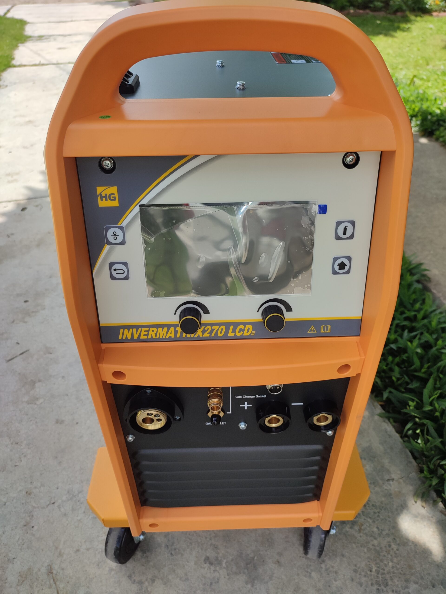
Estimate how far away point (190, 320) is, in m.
0.42
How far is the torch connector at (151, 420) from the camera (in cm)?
50.9
